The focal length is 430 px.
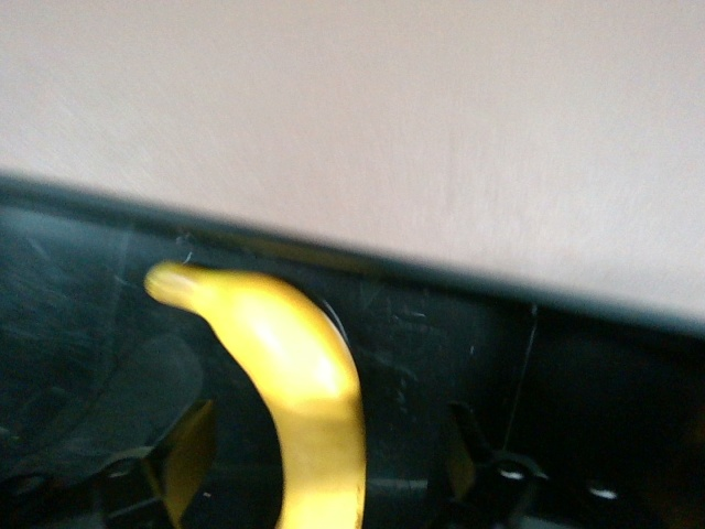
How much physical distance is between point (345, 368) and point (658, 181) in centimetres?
17.2

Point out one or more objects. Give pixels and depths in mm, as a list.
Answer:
- banana (297,364): 157 mm

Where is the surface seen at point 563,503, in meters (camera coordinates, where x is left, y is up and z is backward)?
(-0.049, -0.056, -0.100)

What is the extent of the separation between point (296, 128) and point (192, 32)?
0.196 feet

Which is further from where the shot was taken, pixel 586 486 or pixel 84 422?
pixel 84 422

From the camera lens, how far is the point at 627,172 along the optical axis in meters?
0.199

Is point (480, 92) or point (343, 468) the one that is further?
point (480, 92)

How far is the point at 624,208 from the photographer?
20.0 centimetres

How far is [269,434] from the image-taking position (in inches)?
7.71

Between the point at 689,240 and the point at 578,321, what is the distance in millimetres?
67

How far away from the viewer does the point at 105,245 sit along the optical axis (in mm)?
184

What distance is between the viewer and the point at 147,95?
0.599 ft

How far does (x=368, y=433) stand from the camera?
19.9 cm

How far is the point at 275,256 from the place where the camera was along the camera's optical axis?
7.46 inches

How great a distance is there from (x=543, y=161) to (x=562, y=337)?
8.3 cm

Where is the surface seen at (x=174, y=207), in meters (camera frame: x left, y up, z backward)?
(0.080, 0.027, -0.187)

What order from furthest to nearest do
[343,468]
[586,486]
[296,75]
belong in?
[296,75] → [343,468] → [586,486]

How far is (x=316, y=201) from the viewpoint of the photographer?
0.625 ft
